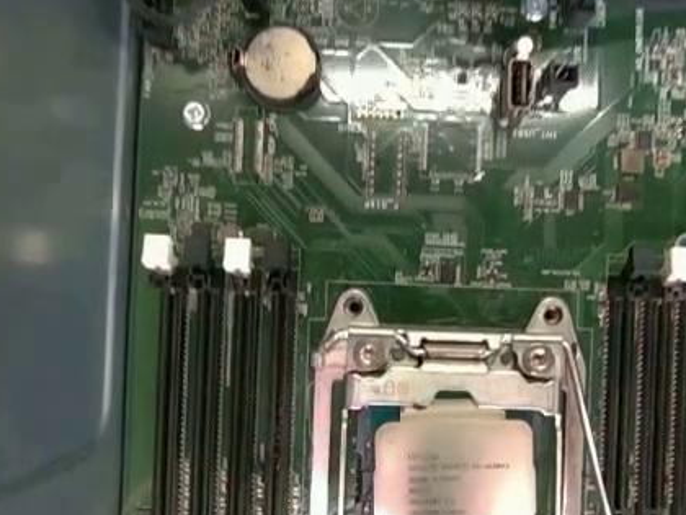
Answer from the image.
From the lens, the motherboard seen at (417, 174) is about 18.3 centimeters away.
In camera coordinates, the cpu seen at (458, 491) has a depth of 16.8 centimeters.
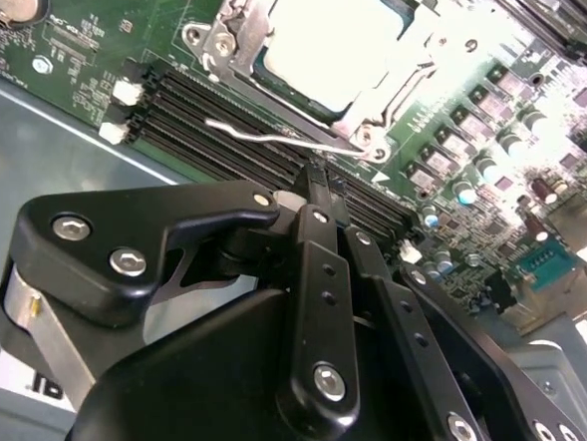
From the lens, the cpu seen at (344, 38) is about 14.7 centimeters away.
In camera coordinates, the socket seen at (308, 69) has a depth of 15.4 centimeters.
